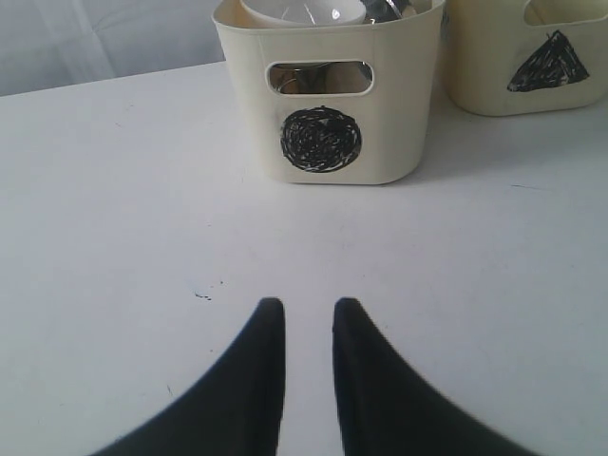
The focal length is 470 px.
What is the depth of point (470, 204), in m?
0.404
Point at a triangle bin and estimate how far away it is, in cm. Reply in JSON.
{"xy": [551, 66], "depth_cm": 45.8}
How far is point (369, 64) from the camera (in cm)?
33.7
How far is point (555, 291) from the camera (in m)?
0.322
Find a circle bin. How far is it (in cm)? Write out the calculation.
Pixel: (323, 142)
Opposite edges: (236, 92), (430, 92)
Apparent span = 430 - 236 = 194 px
Real span: about 15.9 cm
Distance = focal length * real span / apparent span = 470 * 15.9 / 194 = 38.5 cm
